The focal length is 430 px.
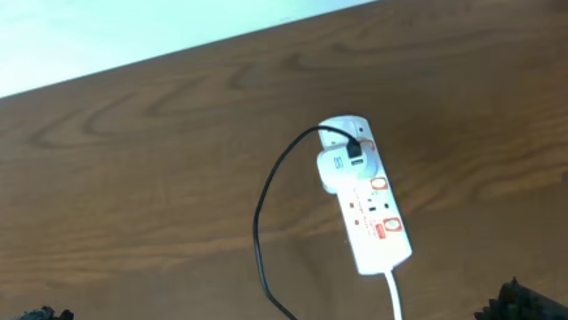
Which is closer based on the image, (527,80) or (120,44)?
(527,80)

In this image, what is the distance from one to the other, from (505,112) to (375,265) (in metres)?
0.28

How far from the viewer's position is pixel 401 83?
630mm

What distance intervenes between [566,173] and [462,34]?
0.812 ft

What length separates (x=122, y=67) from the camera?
709mm

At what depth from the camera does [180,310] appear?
518 mm

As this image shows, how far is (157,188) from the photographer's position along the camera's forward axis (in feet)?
1.97

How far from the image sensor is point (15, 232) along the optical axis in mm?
595

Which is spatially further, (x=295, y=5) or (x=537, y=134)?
(x=295, y=5)

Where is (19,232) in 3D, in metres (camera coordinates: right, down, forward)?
(-0.385, 0.105, 0.594)

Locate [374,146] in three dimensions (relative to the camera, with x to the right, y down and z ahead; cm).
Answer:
(11.6, -1.6, 56.1)

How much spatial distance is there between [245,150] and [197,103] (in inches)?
4.62

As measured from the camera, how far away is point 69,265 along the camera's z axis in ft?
1.85

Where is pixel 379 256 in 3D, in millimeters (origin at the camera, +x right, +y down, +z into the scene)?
(110, 112, 498)

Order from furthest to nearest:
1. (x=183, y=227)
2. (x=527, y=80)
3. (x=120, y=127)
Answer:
(x=120, y=127) > (x=527, y=80) > (x=183, y=227)

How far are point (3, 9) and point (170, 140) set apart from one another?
0.28 meters

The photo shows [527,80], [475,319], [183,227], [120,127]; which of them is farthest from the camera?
[120,127]

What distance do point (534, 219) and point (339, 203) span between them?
0.755ft

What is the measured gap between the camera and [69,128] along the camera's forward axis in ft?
2.19

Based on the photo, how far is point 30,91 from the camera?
2.337 feet

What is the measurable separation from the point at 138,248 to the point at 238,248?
0.14 m

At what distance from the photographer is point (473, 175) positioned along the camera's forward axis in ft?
1.82

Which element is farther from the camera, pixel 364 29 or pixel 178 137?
pixel 364 29
